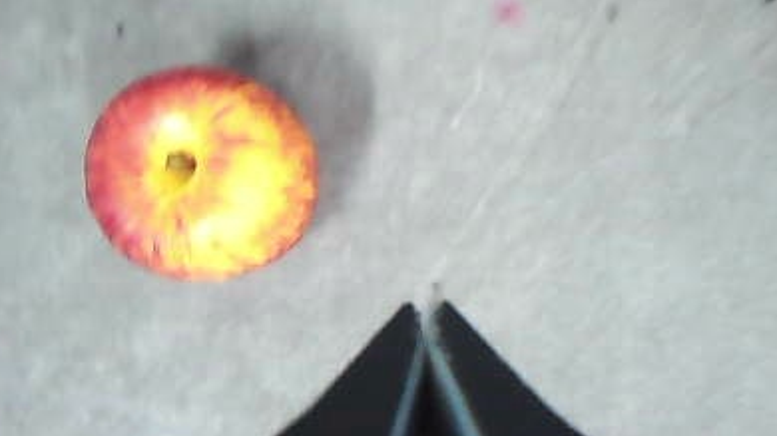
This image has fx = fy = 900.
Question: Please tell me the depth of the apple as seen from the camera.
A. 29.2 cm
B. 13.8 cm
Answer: A

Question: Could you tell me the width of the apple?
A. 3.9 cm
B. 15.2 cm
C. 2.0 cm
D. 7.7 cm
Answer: D

